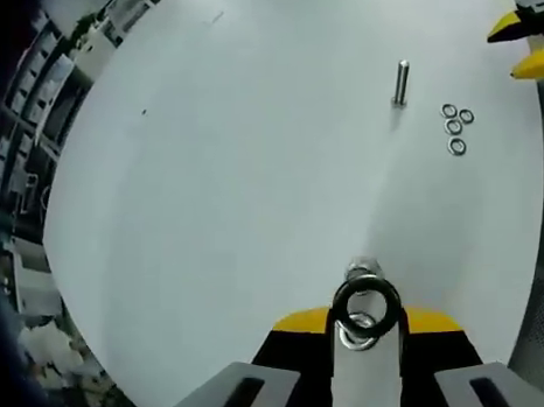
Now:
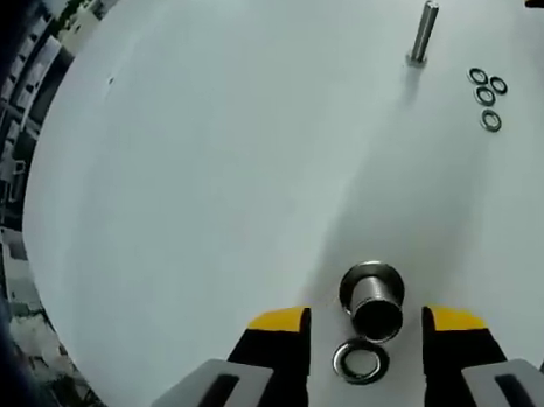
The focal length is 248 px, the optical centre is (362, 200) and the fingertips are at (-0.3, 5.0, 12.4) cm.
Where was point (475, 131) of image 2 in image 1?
[445, 157]
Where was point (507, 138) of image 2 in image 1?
[472, 160]
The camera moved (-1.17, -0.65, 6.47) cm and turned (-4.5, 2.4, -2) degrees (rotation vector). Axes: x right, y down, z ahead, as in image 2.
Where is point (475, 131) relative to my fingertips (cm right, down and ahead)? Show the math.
Match in image 1: (445, 157)
Lens distortion: too large to triangulate
Depth by eye ~ 16.7 cm
Right of the camera ~ 8.5 cm
Down from the camera ~ -5.2 cm
Offset = (right, down, depth) - fingertips = (8.5, -5.2, 16.7) - (-0.3, 5.0, 12.4) = (8.8, -10.2, 4.3) cm
Between the fingers? no
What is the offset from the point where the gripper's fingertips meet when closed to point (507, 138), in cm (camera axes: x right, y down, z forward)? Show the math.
Match in image 1: (472, 160)
Lens distortion: too large to triangulate
Depth by eye ~ 16.7 cm
Right of the camera ~ 11.4 cm
Down from the camera ~ -4.9 cm
Offset = (right, down, depth) - fingertips = (11.4, -4.9, 16.7) - (-0.3, 5.0, 12.4) = (11.7, -9.9, 4.3) cm
Between the fingers? no
